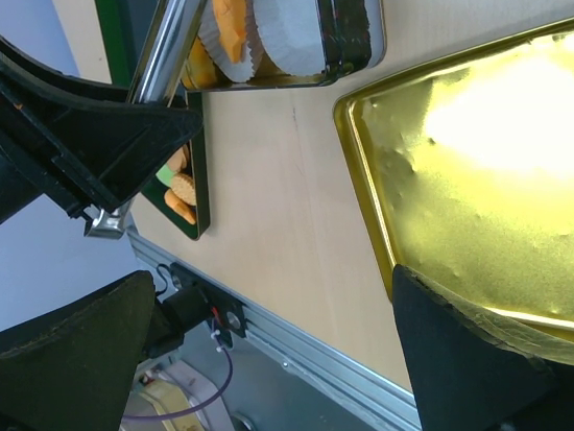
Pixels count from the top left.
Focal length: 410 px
For this image, determine the depth of point (390, 10). (Unit: cm) 24.7 cm
For this image, determine the depth of point (341, 68). (Unit: cm) 23.7 cm
For this image, determine the depth of point (366, 334). (Unit: cm) 39.7 cm
